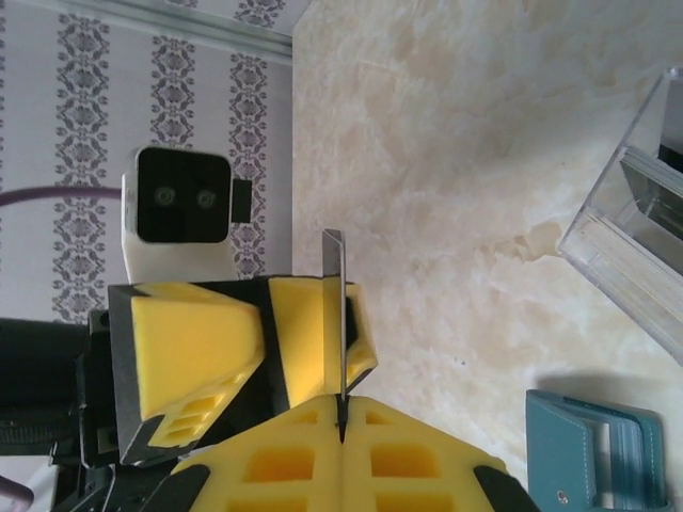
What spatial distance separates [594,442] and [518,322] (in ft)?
0.310

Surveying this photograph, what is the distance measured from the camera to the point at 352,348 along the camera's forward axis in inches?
5.40

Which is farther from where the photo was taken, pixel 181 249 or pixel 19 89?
pixel 19 89

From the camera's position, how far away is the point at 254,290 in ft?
0.612

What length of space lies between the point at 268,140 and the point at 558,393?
677mm

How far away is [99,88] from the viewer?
2.228ft

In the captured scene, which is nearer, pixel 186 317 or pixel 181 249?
pixel 186 317

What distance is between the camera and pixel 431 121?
1.349ft

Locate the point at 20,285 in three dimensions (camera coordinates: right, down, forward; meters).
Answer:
(-0.481, 0.037, 0.622)

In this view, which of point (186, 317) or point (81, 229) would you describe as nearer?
point (186, 317)

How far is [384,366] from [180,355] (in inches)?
15.50

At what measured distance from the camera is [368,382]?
0.516 meters

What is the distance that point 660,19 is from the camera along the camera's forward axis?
233mm

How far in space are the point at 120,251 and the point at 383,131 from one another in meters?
0.477

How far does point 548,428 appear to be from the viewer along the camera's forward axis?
265 millimetres

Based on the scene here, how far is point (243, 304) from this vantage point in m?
0.116

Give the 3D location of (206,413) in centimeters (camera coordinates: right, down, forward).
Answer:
(-4.2, 4.7, 12.9)

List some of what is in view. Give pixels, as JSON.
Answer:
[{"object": "black credit card", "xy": [333, 309]}]
